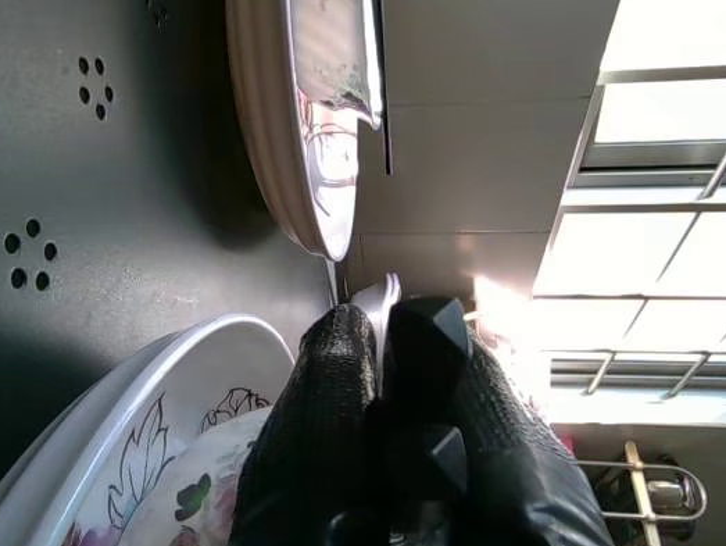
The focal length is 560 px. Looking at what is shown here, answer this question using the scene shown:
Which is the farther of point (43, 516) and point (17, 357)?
point (17, 357)

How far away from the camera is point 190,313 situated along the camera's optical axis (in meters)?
0.206

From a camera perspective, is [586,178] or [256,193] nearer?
[256,193]

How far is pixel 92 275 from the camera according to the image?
0.462 feet

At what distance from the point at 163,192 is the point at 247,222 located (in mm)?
82

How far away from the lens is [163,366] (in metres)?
0.120

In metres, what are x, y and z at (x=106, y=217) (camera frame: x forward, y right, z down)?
(0.147, -0.069, -0.015)

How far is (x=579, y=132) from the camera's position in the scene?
0.625 m

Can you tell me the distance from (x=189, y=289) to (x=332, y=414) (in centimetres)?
15.1

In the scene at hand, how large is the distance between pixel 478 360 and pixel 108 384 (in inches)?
3.05

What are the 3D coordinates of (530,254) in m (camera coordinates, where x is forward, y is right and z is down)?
(0.815, 0.238, -0.026)

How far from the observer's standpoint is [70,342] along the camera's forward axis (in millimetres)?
130

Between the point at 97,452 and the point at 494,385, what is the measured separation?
6.4 cm

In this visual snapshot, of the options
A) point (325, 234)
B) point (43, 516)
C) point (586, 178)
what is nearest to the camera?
point (43, 516)

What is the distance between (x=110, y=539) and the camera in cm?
12.4

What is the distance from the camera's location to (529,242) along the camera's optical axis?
2.605 ft

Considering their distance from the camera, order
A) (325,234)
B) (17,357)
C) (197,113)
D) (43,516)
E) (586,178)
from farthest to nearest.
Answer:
(586,178), (325,234), (197,113), (17,357), (43,516)

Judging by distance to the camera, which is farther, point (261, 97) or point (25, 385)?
point (261, 97)

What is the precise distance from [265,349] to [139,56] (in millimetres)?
100

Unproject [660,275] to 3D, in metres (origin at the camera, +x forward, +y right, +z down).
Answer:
(0.998, 0.512, 0.005)

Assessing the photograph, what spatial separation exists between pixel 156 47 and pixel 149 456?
0.126m

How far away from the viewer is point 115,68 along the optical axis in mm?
154

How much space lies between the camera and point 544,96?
584 millimetres
